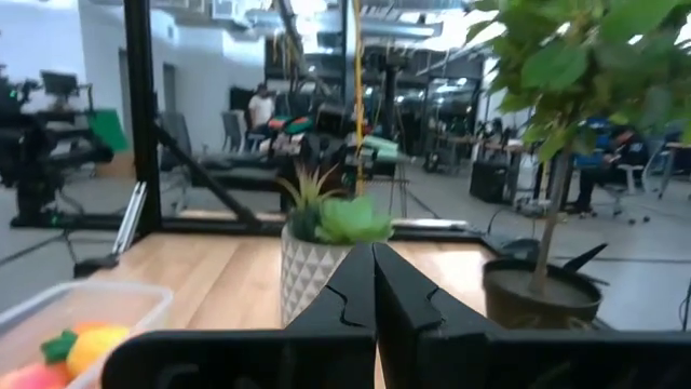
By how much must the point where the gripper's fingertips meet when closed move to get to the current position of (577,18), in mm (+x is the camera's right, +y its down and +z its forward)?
(182, -164, 175)

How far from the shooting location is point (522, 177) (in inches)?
175.55

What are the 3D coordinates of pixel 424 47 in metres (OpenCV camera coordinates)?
(1.116, -2.040, 4.754)

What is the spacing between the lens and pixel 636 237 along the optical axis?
11.698 ft

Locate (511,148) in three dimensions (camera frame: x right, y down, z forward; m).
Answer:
(2.169, -0.617, 4.489)

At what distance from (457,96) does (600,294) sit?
4.961 meters

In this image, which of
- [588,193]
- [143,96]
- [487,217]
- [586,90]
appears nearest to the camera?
[586,90]

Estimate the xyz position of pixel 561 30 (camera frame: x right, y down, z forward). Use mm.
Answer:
(186, -141, 294)

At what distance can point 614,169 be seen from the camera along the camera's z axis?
13.668 feet

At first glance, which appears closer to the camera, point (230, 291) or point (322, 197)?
point (322, 197)

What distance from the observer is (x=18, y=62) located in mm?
3378

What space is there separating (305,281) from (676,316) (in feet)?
9.395

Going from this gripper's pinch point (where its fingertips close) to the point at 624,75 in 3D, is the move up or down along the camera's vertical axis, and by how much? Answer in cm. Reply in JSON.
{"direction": "up", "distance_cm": 11.3}

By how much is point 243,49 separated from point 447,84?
2776 mm

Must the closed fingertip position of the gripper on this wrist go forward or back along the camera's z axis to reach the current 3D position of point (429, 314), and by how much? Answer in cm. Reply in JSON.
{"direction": "back", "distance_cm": 4.6}

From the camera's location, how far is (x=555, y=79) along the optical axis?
11.44 inches

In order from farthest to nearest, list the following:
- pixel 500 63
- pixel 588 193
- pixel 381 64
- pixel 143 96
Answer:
pixel 588 193, pixel 381 64, pixel 143 96, pixel 500 63

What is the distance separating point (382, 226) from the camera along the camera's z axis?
40.4cm

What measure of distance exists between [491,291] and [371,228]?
0.151 meters

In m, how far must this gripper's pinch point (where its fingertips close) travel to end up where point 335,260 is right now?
0.274

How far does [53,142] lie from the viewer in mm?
735

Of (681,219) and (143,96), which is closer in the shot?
(143,96)

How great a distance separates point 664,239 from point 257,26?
5161mm

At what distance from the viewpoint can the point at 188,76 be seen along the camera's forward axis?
4311 mm

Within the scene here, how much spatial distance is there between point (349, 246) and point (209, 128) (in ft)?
14.597

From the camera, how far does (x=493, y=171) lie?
14.313ft

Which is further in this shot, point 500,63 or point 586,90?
point 500,63
